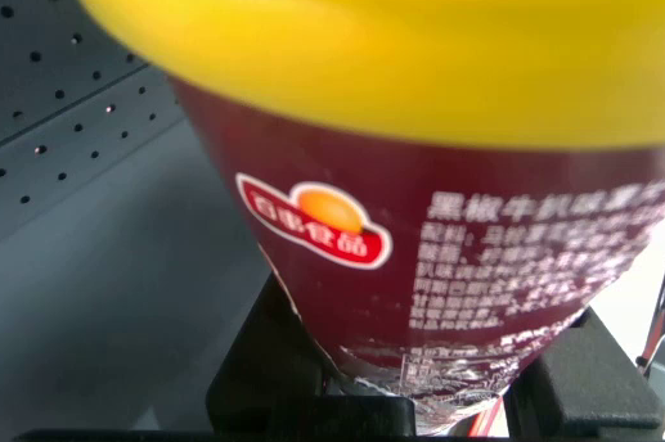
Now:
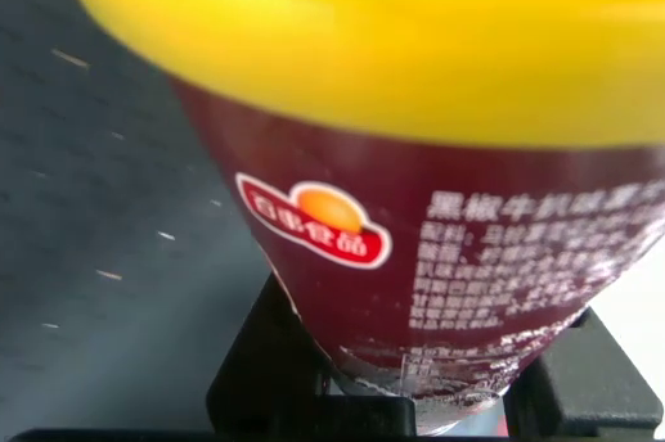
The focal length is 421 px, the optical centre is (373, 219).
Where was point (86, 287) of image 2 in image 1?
[16, 161]
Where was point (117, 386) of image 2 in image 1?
[57, 279]
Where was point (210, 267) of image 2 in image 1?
[173, 156]
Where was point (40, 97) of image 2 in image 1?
out of view
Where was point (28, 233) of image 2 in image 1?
out of view
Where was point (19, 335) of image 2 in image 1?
out of view
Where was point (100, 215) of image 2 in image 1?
[30, 69]
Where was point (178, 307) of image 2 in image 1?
[133, 197]
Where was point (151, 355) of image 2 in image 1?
[99, 247]
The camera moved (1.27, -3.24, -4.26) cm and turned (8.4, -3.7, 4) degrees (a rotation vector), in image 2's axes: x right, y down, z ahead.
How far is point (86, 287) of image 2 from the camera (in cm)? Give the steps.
Match in image 1: (16, 161)
Lens distortion: small
With the camera's turn undone = (16, 161) rotated by (-8.4, 3.7, -4) degrees = (61, 247)
Shift in y = 247 - 287 = -40 px
Pixels from centre = 247 - 219 = 28 px
Depth = (focal length × move down - pixels from centre × move ahead) / shift = (421 × (-3.24) - 28 × (-4.26)) / (-40) = (-1364.04 - (-119.28)) / (-40) = -1244.76 / (-40) = 31.1 cm
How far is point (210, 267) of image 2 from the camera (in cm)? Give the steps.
Match in image 1: (173, 156)
Lens distortion: small
With the camera's turn undone = (173, 156) rotated by (-8.4, 3.7, -4) degrees = (205, 232)
Shift in y = 232 - 267 = -35 px
Pixels from centre = 232 - 219 = 13 px
Depth = (focal length × move down - pixels from centre × move ahead) / shift = (421 × (-3.24) - 13 × (-4.26)) / (-35) = (-1364.04 - (-55.38)) / (-35) = -1308.66 / (-35) = 37.4 cm
